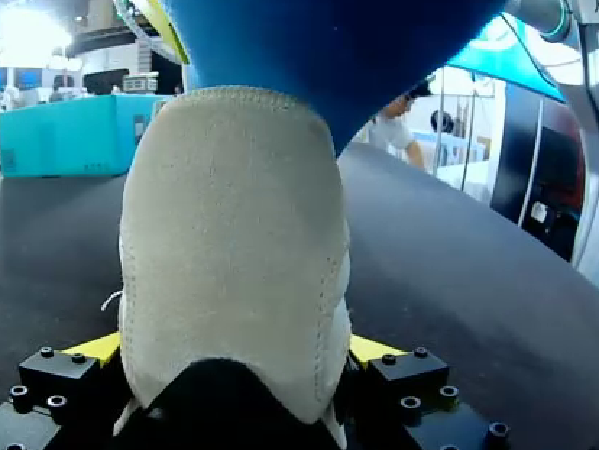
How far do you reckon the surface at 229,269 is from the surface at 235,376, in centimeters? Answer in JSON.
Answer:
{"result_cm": 2.4}
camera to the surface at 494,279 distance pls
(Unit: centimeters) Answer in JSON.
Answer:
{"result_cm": 24.6}
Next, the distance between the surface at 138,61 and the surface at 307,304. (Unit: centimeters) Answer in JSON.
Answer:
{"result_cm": 679.3}
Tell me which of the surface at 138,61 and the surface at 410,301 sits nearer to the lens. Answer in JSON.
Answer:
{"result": "surface at 410,301"}
